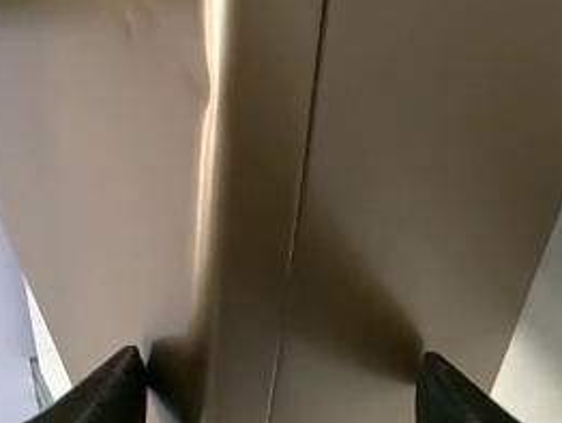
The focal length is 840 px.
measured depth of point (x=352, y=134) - 0.107 meters
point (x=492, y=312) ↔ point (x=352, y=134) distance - 0.056 meters
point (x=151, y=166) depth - 0.120 meters
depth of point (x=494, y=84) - 0.114 meters
